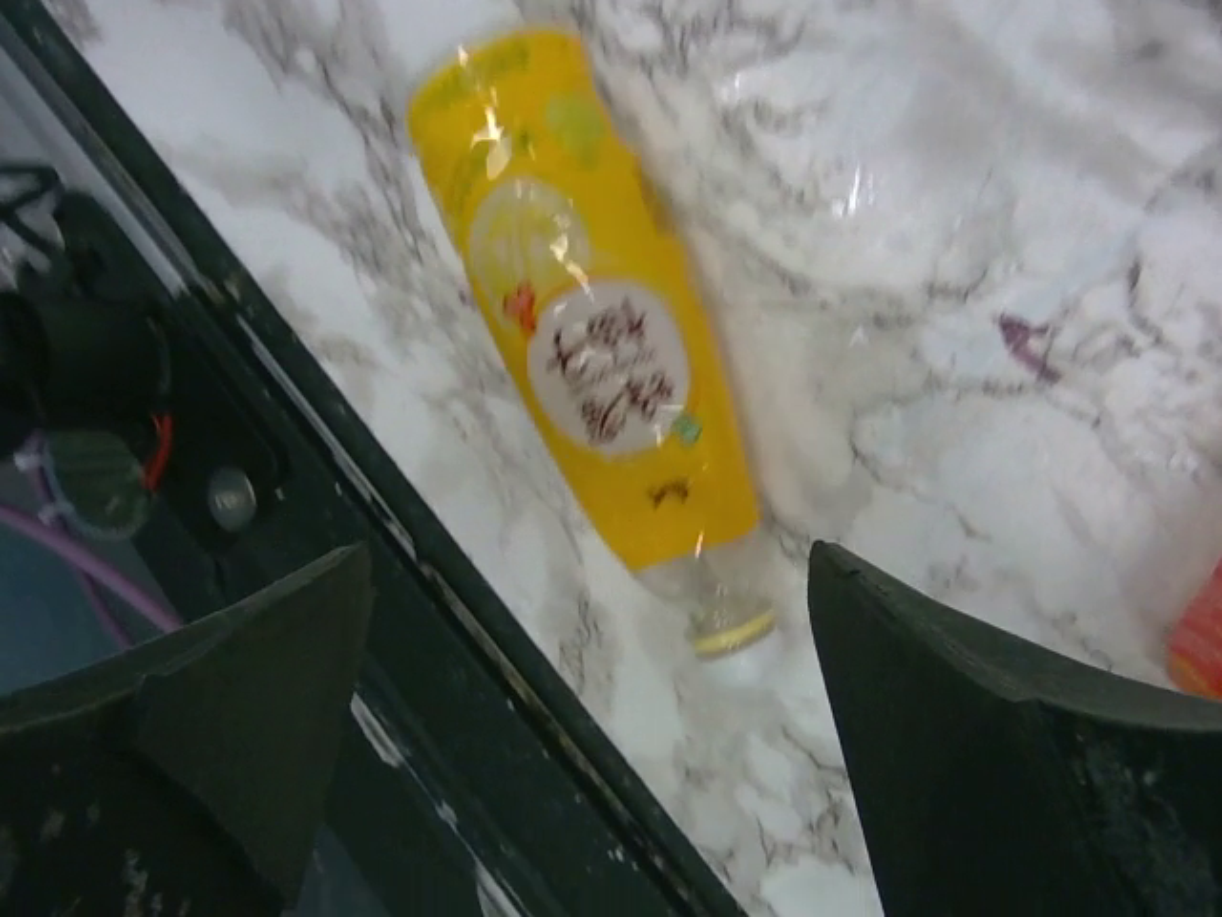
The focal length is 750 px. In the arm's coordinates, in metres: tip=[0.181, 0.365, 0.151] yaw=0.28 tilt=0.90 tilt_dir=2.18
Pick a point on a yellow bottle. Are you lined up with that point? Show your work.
Yellow bottle: pixel (562, 234)
Going straight down, the gripper lands at: (712, 514)
Gap right in the image: about -0.039 m
Gap up in the image: about 0.086 m
Image right, in the arm's axes = (cos(yaw), sin(yaw)) = (cos(0.28), sin(0.28)) = (0.961, 0.276)
Image up, in the arm's axes = (-sin(yaw), cos(yaw)) = (-0.276, 0.961)
Move = gap right * image right + gap up * image up = -0.039 * (0.961, 0.276) + 0.086 * (-0.276, 0.961) = (-0.061, 0.072) m
Goal = tip + move = (0.181, 0.365) + (-0.061, 0.072) = (0.120, 0.437) m
Length of the move = sqrt((-0.061)^2 + 0.072^2) = 0.094 m
Lined up (within 0.02 m)? 0.094 >= 0.02, so no
